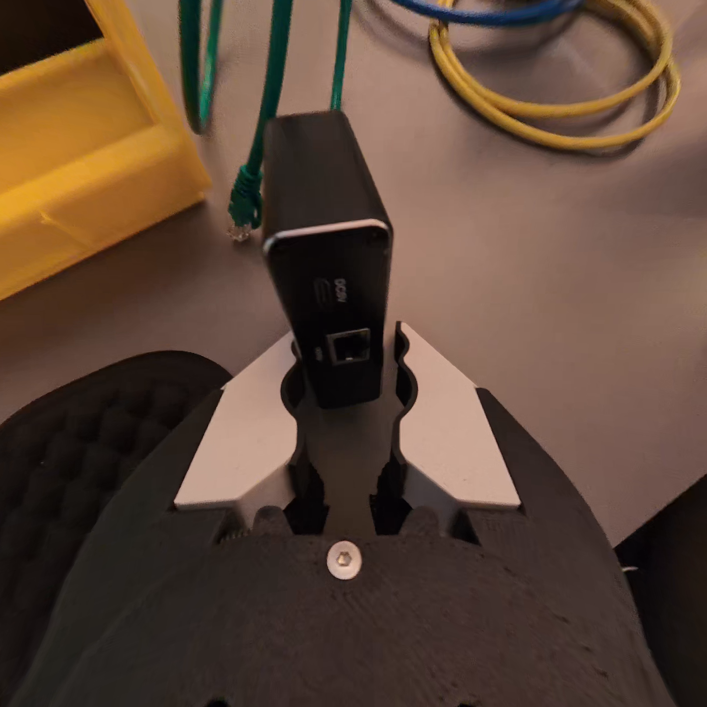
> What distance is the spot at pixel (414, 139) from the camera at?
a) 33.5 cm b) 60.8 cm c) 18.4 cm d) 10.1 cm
c
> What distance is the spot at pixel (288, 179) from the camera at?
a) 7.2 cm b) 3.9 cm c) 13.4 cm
a
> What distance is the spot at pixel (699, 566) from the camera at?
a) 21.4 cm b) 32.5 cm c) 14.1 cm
a
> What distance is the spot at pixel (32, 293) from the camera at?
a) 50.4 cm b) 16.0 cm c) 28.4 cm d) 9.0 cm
b
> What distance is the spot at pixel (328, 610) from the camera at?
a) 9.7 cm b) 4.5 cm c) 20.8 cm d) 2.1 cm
b
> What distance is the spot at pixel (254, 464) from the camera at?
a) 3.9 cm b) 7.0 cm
b
